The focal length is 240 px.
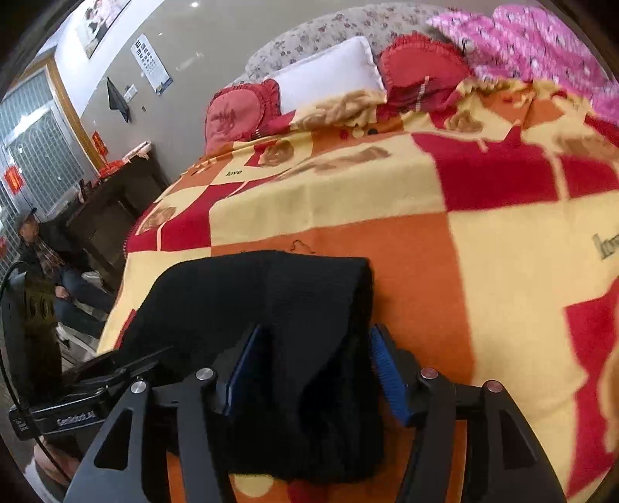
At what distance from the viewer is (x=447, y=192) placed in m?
0.17

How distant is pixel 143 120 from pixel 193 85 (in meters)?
0.60

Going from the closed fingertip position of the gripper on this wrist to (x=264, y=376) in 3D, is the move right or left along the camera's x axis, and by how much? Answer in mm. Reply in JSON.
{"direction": "left", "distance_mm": 25}

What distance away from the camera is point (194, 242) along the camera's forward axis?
10.48 inches

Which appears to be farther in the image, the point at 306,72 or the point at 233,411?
the point at 306,72

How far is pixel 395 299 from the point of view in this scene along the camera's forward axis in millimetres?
155

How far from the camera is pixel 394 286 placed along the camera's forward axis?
6.29 inches

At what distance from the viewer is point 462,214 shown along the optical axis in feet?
0.53

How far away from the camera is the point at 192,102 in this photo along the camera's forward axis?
3.417ft

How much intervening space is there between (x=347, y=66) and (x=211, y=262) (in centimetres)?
70.1

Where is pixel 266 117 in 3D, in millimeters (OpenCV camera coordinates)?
(-152, -472, 641)

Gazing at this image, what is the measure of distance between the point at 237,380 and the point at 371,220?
155mm

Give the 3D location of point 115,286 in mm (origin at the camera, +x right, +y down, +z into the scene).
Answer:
(-1491, 156, 1324)

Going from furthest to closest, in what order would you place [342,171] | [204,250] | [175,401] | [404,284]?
1. [204,250]
2. [342,171]
3. [404,284]
4. [175,401]

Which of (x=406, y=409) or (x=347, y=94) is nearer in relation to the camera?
(x=406, y=409)

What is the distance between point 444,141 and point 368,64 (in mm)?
442

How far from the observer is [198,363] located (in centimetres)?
13.1

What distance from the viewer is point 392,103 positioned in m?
0.50

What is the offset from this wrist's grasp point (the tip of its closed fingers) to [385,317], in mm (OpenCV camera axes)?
(46, -2, 21)

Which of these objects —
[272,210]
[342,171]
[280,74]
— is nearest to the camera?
[342,171]

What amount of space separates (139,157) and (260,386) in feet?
6.37

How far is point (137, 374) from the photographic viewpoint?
0.10 metres

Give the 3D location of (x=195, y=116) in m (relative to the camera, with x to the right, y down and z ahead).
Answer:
(-0.727, -0.917, 1.114)

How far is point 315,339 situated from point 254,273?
2.06 inches

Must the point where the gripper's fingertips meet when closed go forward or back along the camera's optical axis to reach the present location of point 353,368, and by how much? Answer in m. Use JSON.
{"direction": "back", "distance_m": 0.027}

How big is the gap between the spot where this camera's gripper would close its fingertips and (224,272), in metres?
0.07

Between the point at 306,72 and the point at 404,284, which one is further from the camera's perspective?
the point at 306,72
